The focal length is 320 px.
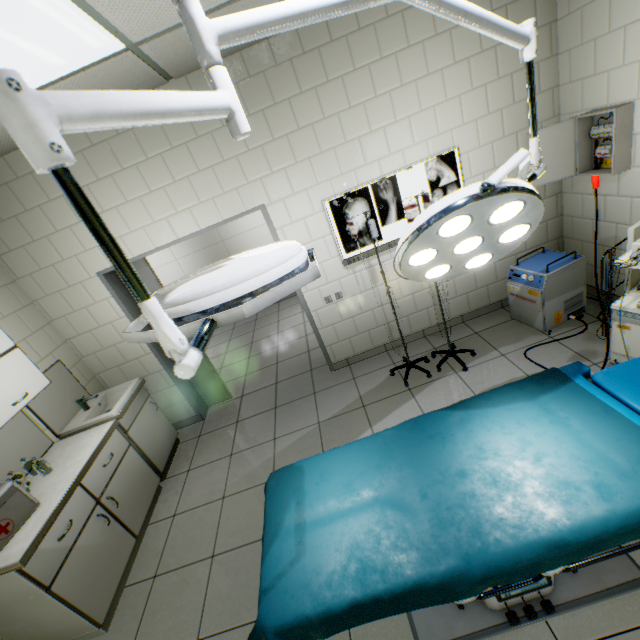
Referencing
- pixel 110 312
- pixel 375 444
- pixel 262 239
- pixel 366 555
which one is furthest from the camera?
pixel 262 239

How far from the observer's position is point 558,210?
3.52 meters

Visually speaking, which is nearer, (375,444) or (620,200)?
(375,444)

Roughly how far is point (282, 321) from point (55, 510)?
13.7ft

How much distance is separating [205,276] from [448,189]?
117 inches

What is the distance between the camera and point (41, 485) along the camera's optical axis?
8.09 ft

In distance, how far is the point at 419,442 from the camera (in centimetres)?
167

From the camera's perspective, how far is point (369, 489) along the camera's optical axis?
5.08ft

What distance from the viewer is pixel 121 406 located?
3.12 m

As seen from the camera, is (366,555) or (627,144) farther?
(627,144)

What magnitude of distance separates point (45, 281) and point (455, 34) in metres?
4.50

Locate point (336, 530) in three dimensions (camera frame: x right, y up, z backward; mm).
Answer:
(74, -943, -1434)

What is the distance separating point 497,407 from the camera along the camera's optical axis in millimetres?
1687

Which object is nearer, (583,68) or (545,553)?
(545,553)

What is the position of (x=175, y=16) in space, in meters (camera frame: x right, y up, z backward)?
(-0.83, 1.75, -1.85)

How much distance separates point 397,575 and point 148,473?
2.86 meters

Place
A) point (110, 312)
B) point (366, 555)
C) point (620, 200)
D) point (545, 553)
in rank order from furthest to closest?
point (110, 312) → point (620, 200) → point (366, 555) → point (545, 553)

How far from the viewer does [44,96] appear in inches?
20.0

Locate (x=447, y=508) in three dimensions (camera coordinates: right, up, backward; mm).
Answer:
(538, -795, -1350)

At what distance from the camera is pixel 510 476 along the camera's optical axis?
54.1 inches

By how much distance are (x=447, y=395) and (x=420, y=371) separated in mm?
470

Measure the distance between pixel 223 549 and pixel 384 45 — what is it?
438cm

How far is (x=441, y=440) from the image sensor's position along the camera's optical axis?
1.64 metres
